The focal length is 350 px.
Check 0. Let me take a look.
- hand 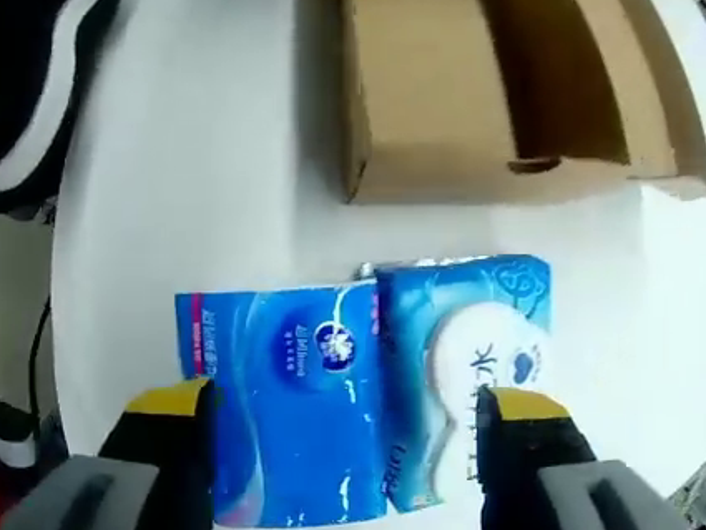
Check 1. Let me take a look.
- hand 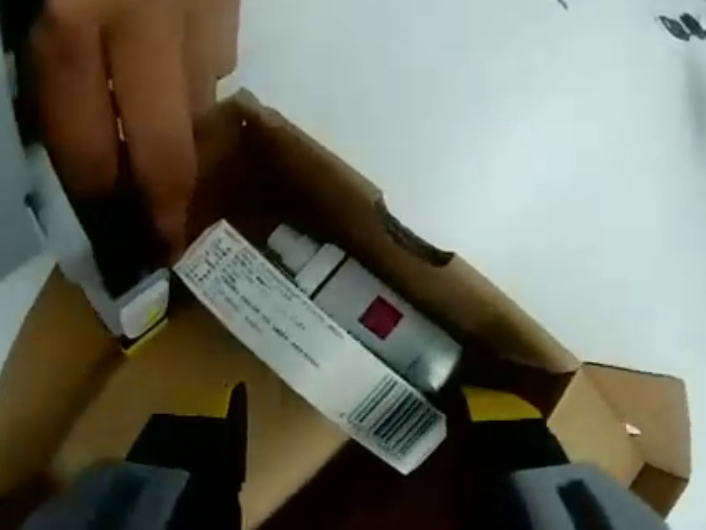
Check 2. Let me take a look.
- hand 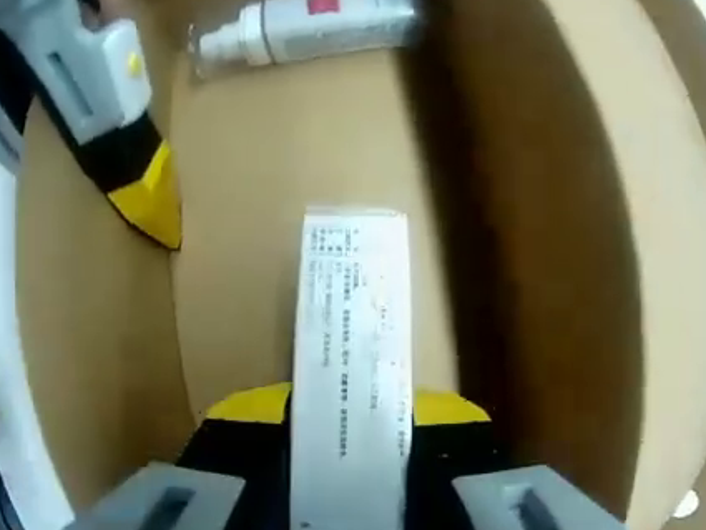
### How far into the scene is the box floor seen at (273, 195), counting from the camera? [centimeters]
About 15.7 cm.

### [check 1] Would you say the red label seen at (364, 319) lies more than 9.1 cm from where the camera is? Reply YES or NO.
YES.

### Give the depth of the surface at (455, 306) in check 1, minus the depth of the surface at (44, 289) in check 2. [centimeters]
5.2 cm.

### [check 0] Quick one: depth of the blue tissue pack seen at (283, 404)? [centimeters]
About 15.0 cm.

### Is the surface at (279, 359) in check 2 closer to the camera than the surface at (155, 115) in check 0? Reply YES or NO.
YES.

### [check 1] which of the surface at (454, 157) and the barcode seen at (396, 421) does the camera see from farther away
The surface at (454, 157).

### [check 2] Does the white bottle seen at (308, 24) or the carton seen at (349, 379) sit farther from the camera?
The white bottle.

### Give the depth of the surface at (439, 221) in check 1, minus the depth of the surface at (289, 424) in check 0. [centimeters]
5.5 cm.

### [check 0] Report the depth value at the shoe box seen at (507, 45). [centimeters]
About 24.0 cm.

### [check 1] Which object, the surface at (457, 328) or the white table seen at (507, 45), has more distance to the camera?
The white table seen at (507, 45).

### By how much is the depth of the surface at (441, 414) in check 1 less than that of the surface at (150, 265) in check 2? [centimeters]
2.9 cm.

